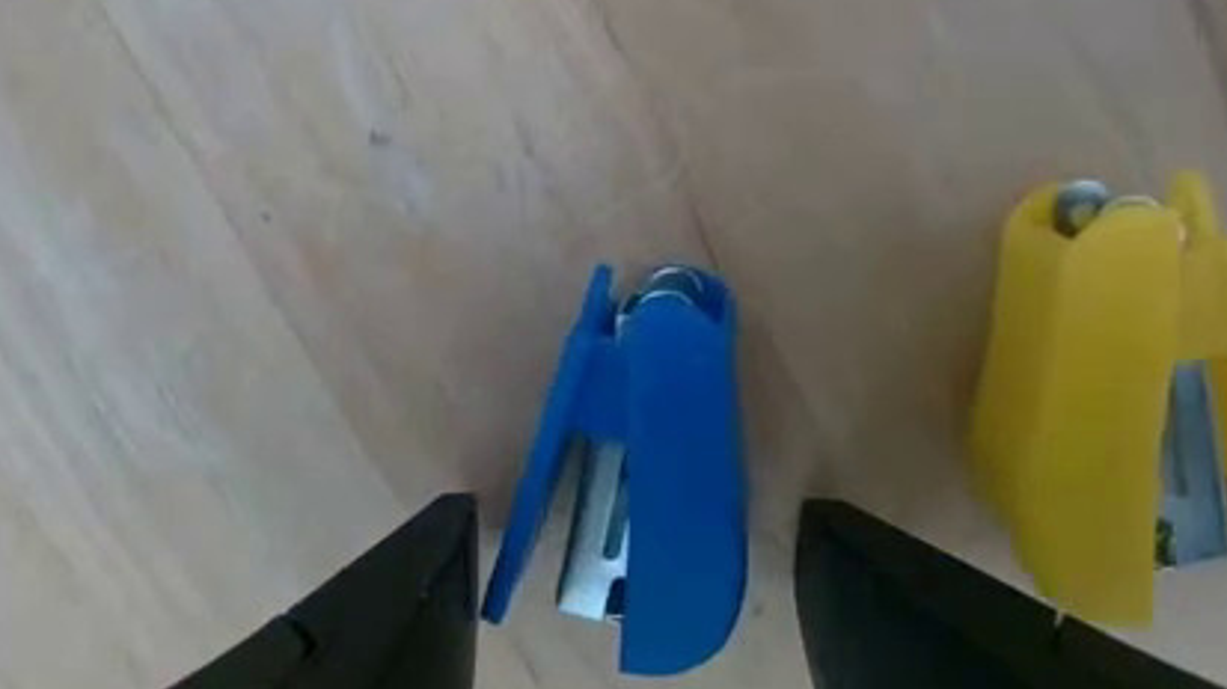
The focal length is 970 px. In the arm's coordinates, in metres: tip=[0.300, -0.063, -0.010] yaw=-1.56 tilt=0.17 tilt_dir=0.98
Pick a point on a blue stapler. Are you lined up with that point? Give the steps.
Blue stapler: at (643, 396)
Spot straight below the gripper: (631, 525)
Gap right in the image ≈ 0.002 m
Gap up in the image ≈ 0.019 m
Image right, in the arm's axes = (cos(yaw), sin(yaw)) = (cos(-1.56), sin(-1.56)) = (0.011, -1.000)
Image up, in the arm's axes = (-sin(yaw), cos(yaw)) = (1.000, 0.011)
Move = gap right × image right + gap up × image up = 0.002 × (0.011, -1.000) + 0.019 × (1.000, 0.011) = (0.019, -0.002) m
New position = tip + move = (0.300, -0.063) + (0.019, -0.002) = (0.319, -0.065) m
Distance to move = √(0.019² + (-0.002)²) = 0.019 m
Lined up (within 0.02 m)? 0.019 < 0.02, so yes
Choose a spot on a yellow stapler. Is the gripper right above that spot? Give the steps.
Yellow stapler: at (1139, 449)
Spot straight below the gripper: (631, 525)
Gap right in the image ≈ 0.044 m
Gap up in the image ≈ 0.018 m
Image right, in the arm's axes = (cos(yaw), sin(yaw)) = (cos(-1.56), sin(-1.56)) = (0.011, -1.000)
Image up, in the arm's axes = (-sin(yaw), cos(yaw)) = (1.000, 0.011)
Move = gap right × image right + gap up × image up = 0.044 × (0.011, -1.000) + 0.018 × (1.000, 0.011) = (0.018, -0.044) m
New position = tip + move = (0.300, -0.063) + (0.018, -0.044) = (0.318, -0.107) m
Distance to move = √(0.018² + (-0.044)²) = 0.048 m
Lined up (within 0.02 m)? 0.048 ≥ 0.02, so no
